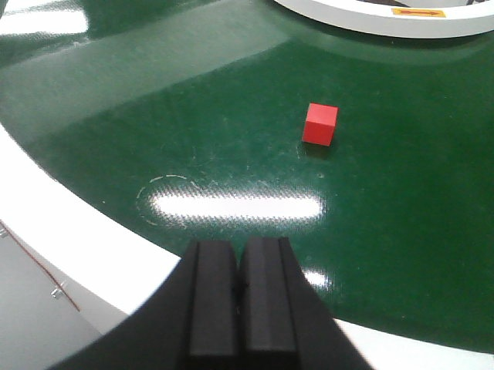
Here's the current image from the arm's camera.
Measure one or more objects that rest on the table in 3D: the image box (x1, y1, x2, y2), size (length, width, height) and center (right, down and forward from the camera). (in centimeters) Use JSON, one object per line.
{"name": "red cube", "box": [302, 103, 339, 146], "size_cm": [3.6, 3.5, 3.3], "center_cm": [8.8, -7.2, 46.5]}

